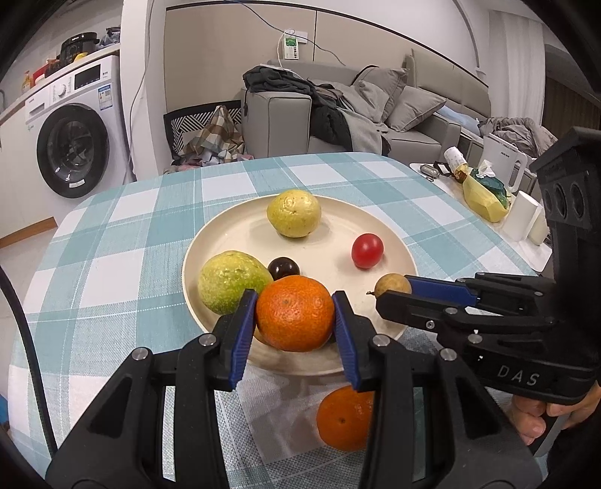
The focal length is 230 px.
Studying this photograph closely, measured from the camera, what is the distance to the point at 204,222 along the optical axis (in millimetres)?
259

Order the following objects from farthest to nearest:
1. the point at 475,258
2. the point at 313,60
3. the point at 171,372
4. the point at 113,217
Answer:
the point at 313,60 → the point at 113,217 → the point at 475,258 → the point at 171,372

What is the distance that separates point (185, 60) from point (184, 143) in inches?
23.34

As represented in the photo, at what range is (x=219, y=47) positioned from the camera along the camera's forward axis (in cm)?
106.3

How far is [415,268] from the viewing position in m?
0.177

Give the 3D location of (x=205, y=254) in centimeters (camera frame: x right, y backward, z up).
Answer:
(-8.0, -19.7, -1.7)

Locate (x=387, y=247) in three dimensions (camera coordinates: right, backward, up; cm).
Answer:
(9.2, -21.6, -1.2)

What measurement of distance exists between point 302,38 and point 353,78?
1.578ft

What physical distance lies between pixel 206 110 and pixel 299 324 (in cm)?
157.8

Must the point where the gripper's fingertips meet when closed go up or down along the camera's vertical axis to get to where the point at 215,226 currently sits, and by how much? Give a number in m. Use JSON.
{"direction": "up", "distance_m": 0.044}

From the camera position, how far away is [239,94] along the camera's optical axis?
1335 millimetres

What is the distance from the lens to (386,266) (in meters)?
0.207

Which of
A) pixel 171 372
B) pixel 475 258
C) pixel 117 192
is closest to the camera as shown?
pixel 171 372

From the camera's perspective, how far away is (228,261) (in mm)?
143

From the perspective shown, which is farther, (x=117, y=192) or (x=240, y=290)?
(x=117, y=192)

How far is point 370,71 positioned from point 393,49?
653mm

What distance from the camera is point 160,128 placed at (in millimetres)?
1061

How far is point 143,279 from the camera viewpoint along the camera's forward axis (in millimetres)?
185

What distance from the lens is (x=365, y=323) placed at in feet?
0.295

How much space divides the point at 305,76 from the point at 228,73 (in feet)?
1.723

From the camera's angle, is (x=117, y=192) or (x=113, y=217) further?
(x=117, y=192)

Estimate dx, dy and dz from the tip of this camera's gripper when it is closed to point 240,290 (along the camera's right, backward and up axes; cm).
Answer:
(-3.3, -0.6, 0.1)

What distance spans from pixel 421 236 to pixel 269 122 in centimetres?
76.4

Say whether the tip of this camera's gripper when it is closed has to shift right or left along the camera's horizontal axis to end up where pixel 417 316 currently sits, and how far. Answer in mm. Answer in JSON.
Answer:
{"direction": "right", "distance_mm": 68}

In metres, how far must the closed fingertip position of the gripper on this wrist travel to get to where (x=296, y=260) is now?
0.084

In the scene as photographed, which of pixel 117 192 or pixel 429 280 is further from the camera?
pixel 117 192

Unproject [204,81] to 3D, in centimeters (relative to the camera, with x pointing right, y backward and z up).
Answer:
(-58.8, -119.1, 101.2)
